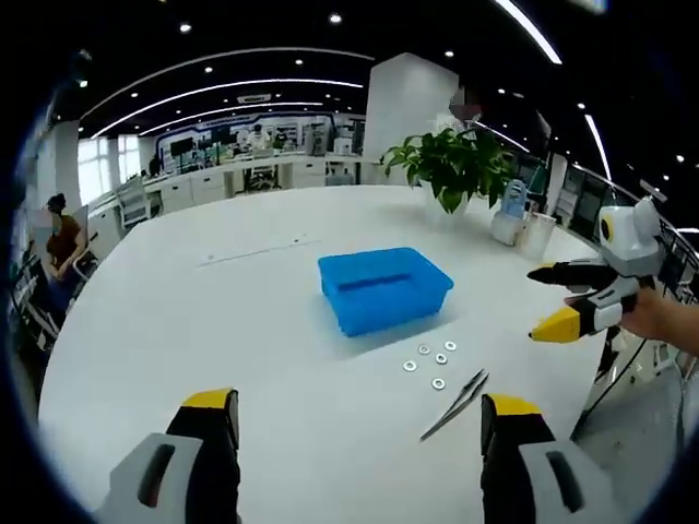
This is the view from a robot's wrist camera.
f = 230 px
If I'm looking through this camera, how far away is the washers at x=440, y=358 in millimeters?

roughly 261 mm

Depth of the tweezers at x=458, y=405 from the viewer in millimeters?

roughly 206 mm

does the camera sit more than 2000 mm from point x=359, y=166
Answer yes or no.

yes

Depth reading at point x=252, y=413 in millimeters?

roughly 185 mm

